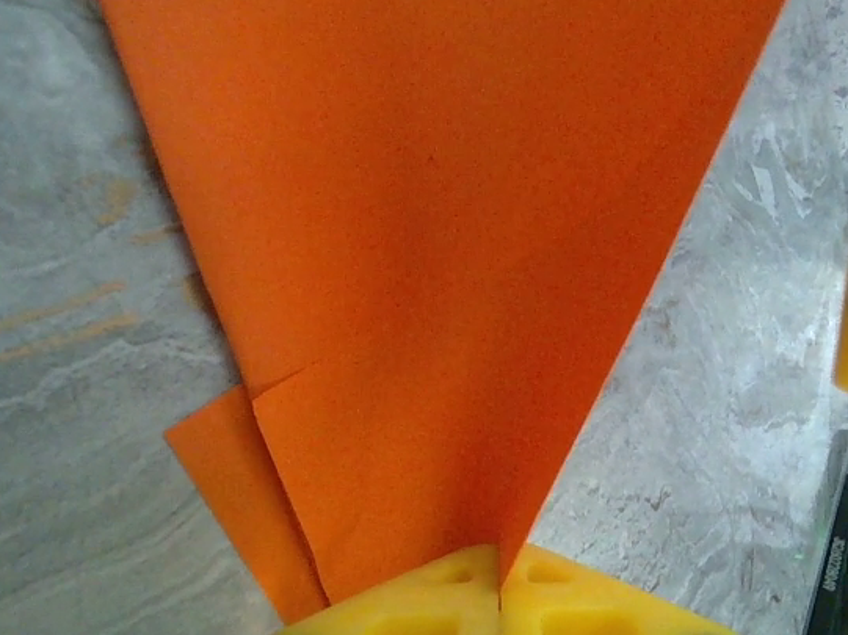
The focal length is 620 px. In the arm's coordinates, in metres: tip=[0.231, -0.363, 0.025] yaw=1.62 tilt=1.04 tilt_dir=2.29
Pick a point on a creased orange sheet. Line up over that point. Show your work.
Creased orange sheet: pixel (447, 206)
Where the gripper would land: (444, 569)
Error right in the picture ~ -0.013 m
Error up in the picture ~ 0.055 m
Picture right, in the arm's axes = (cos(yaw), sin(yaw)) = (cos(1.62), sin(1.62)) = (-0.049, 0.999)
Picture up, in the arm's axes = (-sin(yaw), cos(yaw)) = (-0.999, -0.049)
Move = error right * picture right + error up * picture up = -0.013 * (-0.049, 0.999) + 0.055 * (-0.999, -0.049) = (-0.054, -0.016) m
New position = tip + move = (0.231, -0.363) + (-0.054, -0.016) = (0.177, -0.379) m
Distance to move = sqrt((-0.054)**2 + (-0.016)**2) = 0.056 m
Already lined up (within 0.02 m)? 0.056 >= 0.02, so no
